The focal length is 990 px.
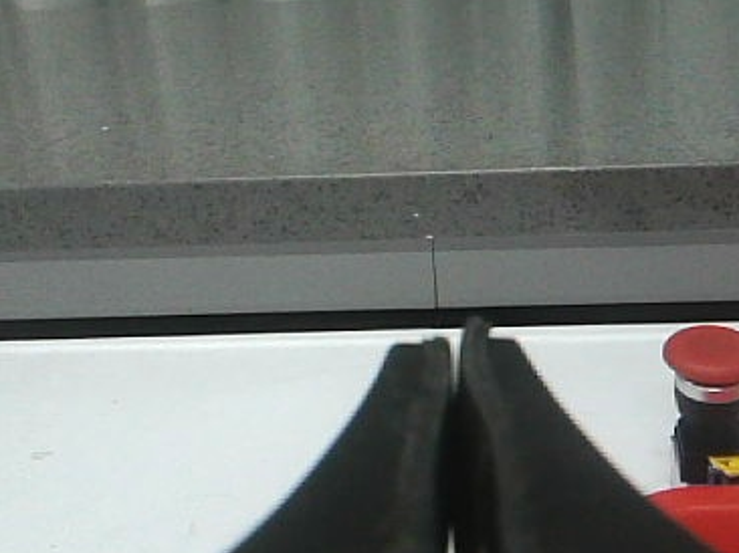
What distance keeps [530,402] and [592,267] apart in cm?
48.0

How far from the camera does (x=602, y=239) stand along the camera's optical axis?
54.8 cm

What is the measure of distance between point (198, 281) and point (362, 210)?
112mm

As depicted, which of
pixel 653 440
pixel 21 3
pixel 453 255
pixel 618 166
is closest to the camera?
pixel 653 440

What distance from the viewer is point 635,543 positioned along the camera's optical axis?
73 mm

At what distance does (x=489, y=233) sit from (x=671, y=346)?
0.571ft

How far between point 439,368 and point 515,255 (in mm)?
462

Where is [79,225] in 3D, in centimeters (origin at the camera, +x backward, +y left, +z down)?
(-58.0, 16.4, -3.0)

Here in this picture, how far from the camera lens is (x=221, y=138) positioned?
630mm

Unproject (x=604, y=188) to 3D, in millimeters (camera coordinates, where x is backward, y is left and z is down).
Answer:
(-529, -128, -47)

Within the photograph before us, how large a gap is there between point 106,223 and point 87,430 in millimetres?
122

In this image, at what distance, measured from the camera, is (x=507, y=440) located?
3.56 inches

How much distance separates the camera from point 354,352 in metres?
0.564

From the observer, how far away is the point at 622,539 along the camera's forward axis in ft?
0.241

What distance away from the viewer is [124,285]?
0.604 m

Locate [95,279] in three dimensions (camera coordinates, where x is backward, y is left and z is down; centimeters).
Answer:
(-60.4, 16.0, 0.1)

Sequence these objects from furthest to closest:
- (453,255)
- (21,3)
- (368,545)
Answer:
(21,3) → (453,255) → (368,545)

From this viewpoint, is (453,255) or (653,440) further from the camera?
(453,255)

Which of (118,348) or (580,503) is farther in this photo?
(118,348)

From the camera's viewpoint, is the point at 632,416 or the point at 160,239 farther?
the point at 160,239

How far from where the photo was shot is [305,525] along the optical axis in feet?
0.258

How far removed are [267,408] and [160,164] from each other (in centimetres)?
16.5

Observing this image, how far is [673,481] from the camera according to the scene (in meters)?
0.420
